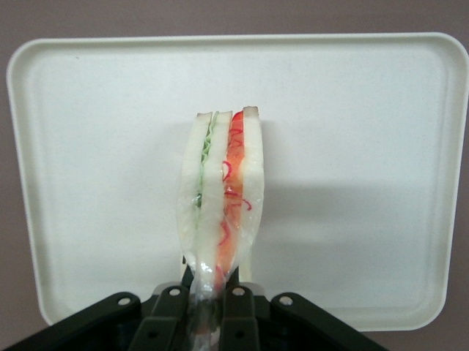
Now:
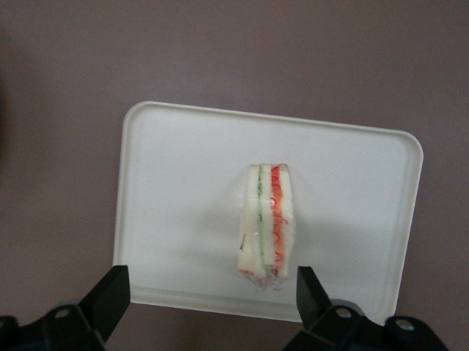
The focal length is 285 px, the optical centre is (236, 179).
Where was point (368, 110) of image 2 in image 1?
[378, 8]
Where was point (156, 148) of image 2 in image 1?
[65, 110]
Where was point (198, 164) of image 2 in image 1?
[130, 126]
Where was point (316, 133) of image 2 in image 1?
[300, 55]
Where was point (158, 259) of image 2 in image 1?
[97, 270]
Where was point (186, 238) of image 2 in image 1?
[131, 237]
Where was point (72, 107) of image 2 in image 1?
out of view
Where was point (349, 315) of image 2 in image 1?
on the gripper
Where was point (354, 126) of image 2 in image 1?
[358, 37]
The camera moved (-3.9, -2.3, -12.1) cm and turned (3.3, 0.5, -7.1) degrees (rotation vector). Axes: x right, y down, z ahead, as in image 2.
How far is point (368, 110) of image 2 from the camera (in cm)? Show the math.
Same point in image 1: (378, 8)
Lens distortion: small
With the camera's turn undone = (378, 8) rotated by (-3.3, -0.5, 7.1) degrees = (389, 48)
Shift in y = 48 − 110 = -62 px
Pixels from centre = 48 − 179 = -131 px
Depth = (focal length × move down − pixels from centre × move ahead) / shift = (285 × (-2.3) − (-131) × (-12.1)) / (-62) = (-655.5 − 1585.1) / (-62) = -2240.6 / (-62) = 36.1 cm
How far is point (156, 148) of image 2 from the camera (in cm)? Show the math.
Same point in image 1: (65, 110)
Lens distortion: small
With the camera's turn undone = (65, 110) rotated by (-3.3, -0.5, 7.1) degrees = (73, 106)
Shift in x = 73 − 156 = -83 px
Pixels from centre = 73 − 236 = -163 px
Depth = (focal length × move right − pixels from centre × move ahead) / shift = (285 × (-3.9) − (-163) × (-12.1)) / (-83) = (-1111.5 − 1972.3) / (-83) = -3083.8 / (-83) = 37.2 cm
